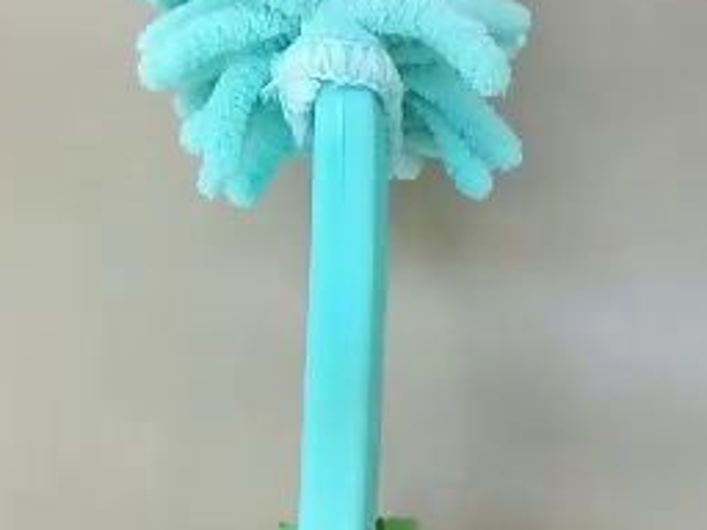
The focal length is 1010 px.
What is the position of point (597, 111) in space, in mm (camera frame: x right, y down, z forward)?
(73, -45, 292)

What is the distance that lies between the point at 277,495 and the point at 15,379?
0.365 feet

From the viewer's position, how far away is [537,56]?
30.0 cm

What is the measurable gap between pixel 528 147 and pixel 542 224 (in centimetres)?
2.4

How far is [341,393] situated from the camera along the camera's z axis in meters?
0.120

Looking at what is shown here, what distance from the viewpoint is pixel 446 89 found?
141mm

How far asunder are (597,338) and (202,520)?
5.48 inches

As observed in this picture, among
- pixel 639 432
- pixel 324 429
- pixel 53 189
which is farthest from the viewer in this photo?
pixel 53 189

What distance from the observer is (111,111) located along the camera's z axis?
0.349 m

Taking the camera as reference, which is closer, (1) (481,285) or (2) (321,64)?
(2) (321,64)

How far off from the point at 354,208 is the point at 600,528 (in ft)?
0.619

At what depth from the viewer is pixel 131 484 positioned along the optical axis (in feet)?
1.085

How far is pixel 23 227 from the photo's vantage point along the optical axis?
1.171ft

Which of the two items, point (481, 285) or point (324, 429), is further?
point (481, 285)

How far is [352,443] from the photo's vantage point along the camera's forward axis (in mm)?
119

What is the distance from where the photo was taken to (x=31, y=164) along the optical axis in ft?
1.176

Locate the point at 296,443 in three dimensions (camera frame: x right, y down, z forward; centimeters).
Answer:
(-1.7, 5.6, 31.3)
